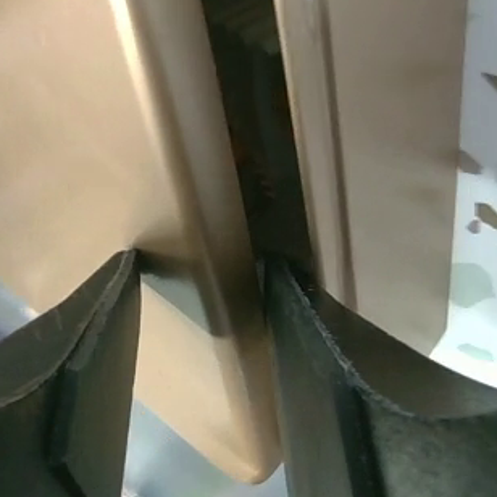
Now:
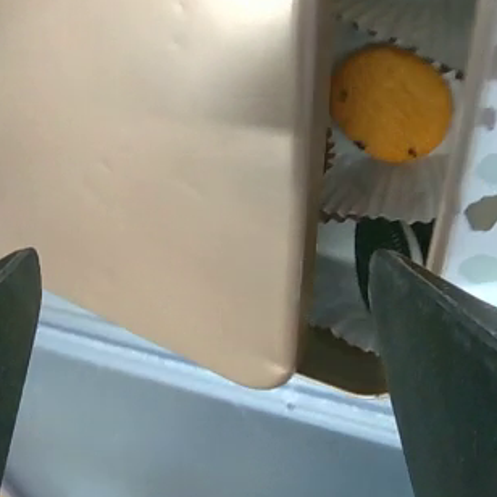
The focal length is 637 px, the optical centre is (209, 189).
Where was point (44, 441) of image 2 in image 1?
hidden
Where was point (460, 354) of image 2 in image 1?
on the gripper
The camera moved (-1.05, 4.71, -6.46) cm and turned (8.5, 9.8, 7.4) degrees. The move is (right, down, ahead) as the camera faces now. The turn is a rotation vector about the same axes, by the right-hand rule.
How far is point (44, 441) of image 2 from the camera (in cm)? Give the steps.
In image 1: hidden, so can't triangulate
Depth by eye ≈ 57.1 cm
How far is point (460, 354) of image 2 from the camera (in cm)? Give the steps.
In image 1: it moves with the camera, so can't triangulate
Depth by eye ≈ 9.5 cm
